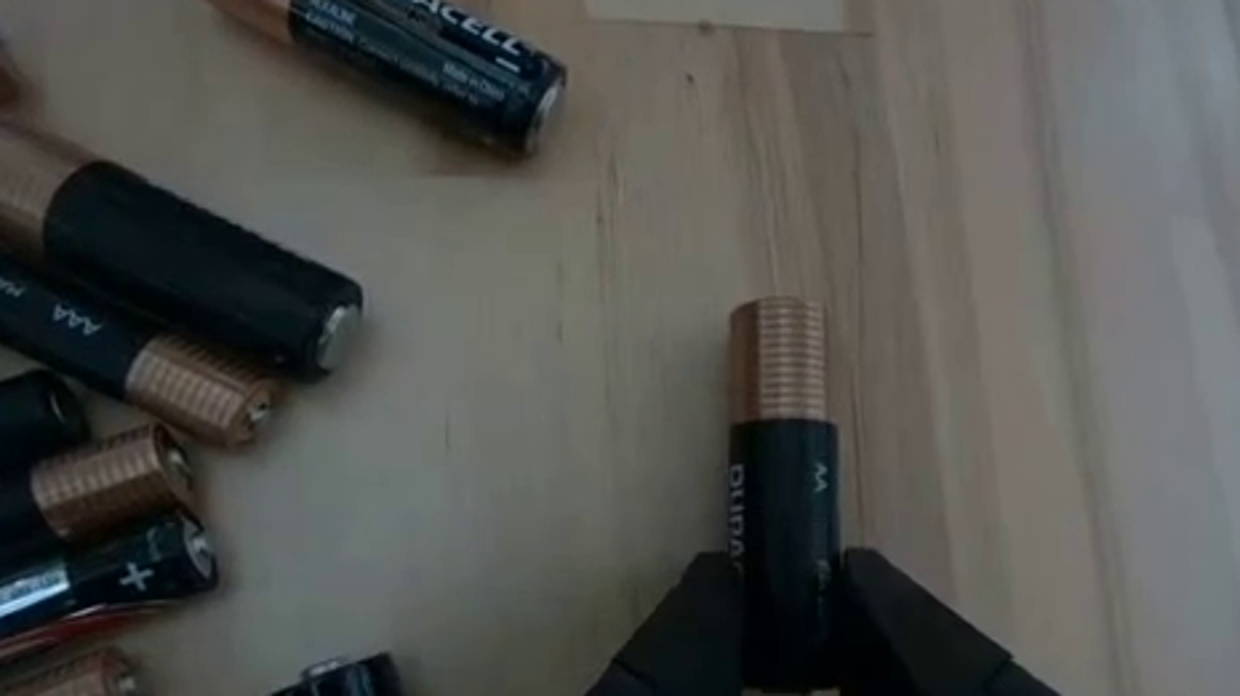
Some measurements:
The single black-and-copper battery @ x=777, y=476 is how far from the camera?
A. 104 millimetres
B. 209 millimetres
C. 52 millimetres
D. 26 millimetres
A
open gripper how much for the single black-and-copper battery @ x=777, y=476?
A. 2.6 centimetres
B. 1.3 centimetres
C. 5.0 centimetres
B
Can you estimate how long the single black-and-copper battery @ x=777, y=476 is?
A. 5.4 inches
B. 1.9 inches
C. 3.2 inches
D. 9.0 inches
B
